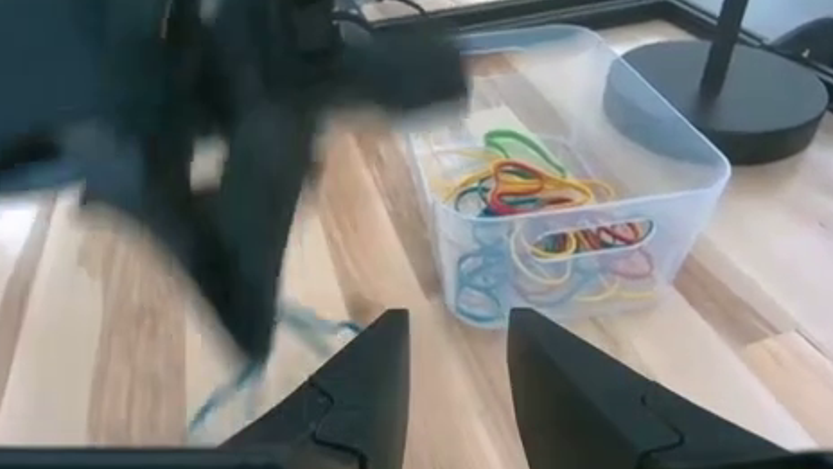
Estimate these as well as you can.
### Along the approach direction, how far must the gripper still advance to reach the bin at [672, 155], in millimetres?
251

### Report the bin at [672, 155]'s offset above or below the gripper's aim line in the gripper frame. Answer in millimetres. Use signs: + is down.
26

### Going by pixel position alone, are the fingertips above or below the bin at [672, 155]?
below

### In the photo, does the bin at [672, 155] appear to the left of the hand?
nope

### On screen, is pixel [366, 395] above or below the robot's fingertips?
below

